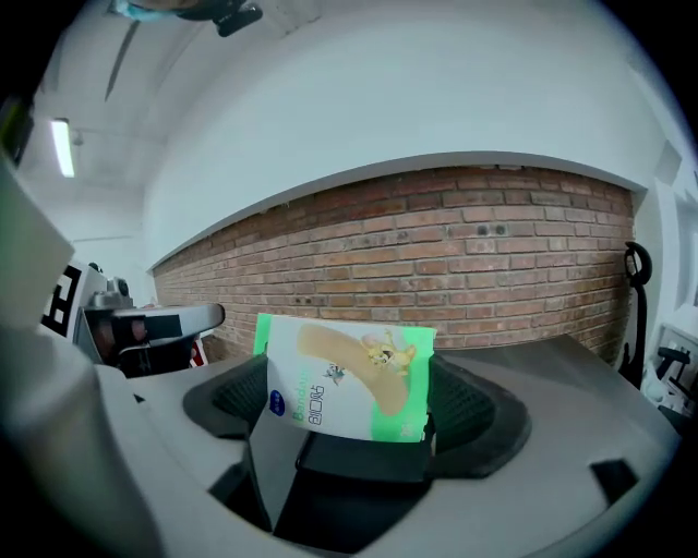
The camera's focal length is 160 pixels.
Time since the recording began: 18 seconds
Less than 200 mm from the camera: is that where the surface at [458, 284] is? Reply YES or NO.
NO

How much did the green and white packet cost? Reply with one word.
Unknown

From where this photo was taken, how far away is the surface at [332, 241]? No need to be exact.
approx. 664 mm

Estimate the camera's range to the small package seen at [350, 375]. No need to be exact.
approx. 76 mm

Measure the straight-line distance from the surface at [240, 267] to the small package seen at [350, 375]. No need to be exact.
approx. 1041 mm

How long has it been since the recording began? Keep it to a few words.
18 seconds

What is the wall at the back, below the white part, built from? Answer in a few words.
Reddish-brown bricks

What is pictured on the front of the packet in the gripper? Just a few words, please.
A tan bandage and cartoon characters

